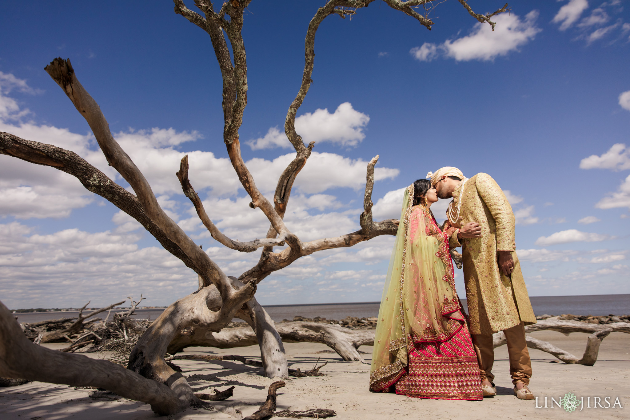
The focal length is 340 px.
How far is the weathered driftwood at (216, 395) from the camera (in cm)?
323.2
